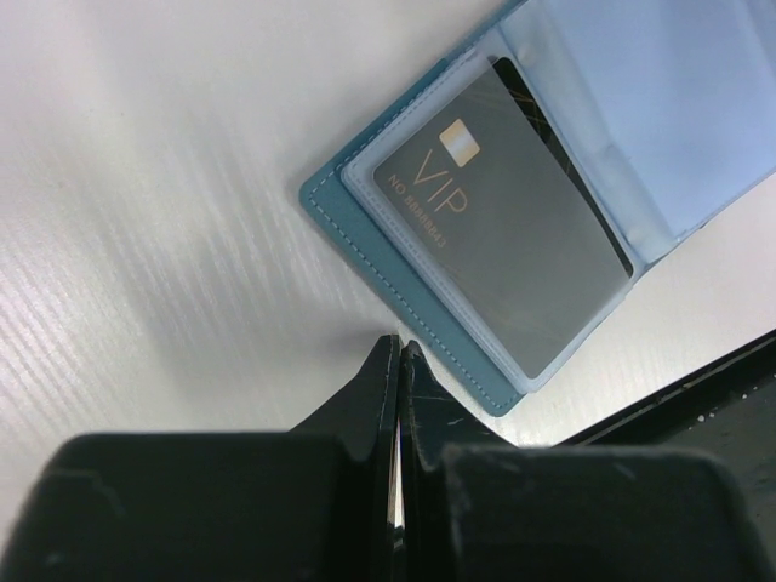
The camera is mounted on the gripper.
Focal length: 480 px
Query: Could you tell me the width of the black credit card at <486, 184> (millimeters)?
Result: 52mm.
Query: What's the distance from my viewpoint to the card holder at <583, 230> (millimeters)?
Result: 151mm.
